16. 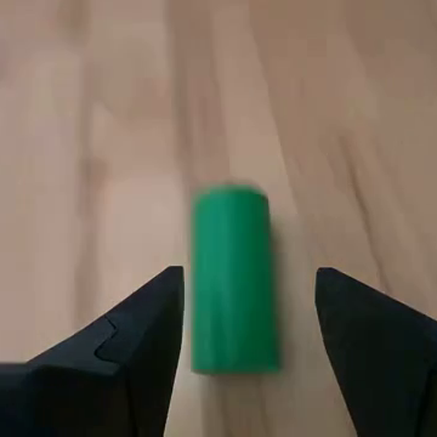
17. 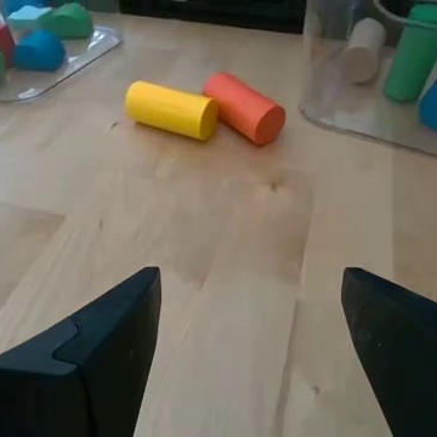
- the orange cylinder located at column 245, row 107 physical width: 30 mm
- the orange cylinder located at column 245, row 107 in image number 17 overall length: 66 mm
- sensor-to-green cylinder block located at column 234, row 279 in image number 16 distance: 132 mm
